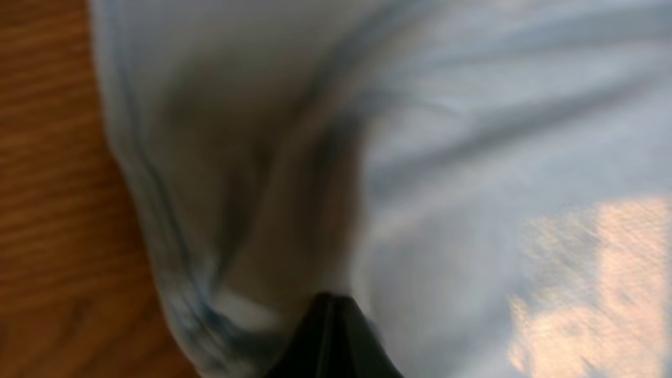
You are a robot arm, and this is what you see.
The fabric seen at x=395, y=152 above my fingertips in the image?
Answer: yes
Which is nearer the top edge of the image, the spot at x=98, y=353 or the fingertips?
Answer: the fingertips
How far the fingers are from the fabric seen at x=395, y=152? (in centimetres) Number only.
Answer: 4.9
